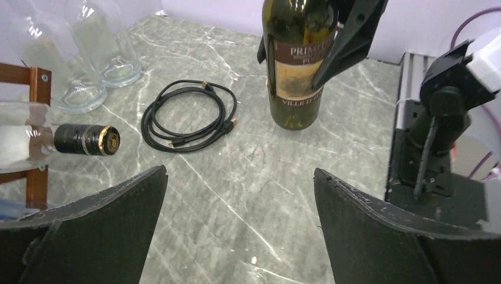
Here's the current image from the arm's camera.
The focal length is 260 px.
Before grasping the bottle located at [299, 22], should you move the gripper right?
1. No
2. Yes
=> 2
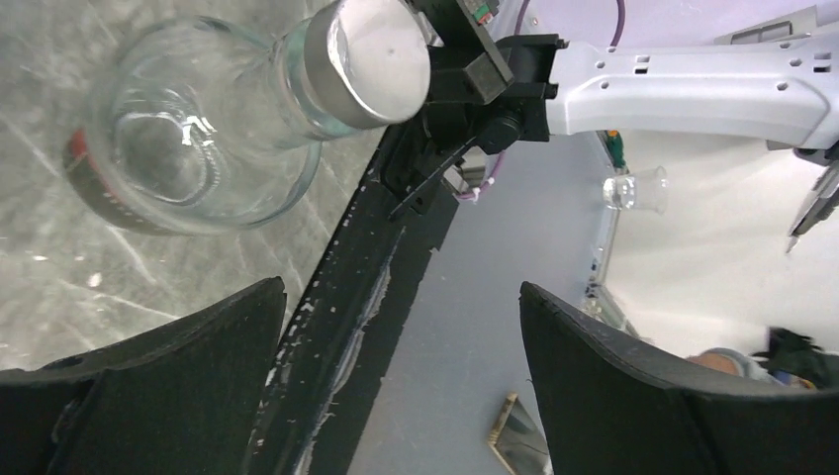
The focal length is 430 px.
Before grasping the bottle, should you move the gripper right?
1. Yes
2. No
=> 2
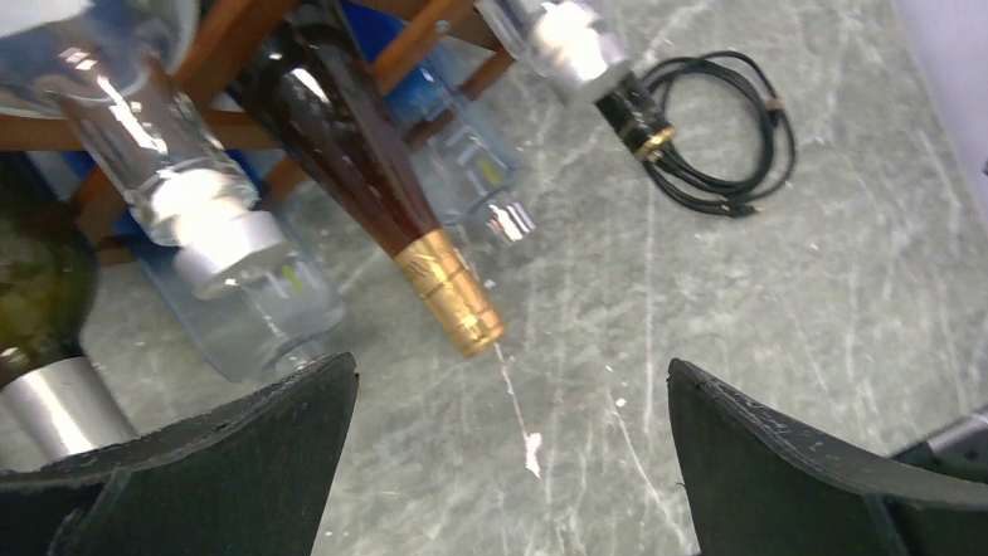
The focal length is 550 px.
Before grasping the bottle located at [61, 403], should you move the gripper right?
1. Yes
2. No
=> 2
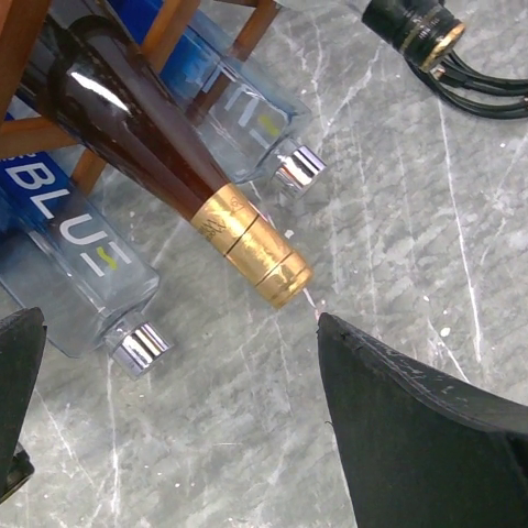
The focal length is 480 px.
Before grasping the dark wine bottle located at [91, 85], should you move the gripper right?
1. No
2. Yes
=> 1
